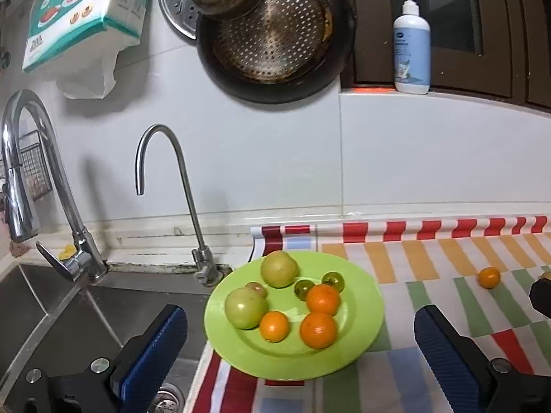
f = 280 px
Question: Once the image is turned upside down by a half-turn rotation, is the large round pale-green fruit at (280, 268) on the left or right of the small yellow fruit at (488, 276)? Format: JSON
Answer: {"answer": "right"}

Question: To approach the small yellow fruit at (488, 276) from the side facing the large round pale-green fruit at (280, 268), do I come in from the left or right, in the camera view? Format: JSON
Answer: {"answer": "left"}

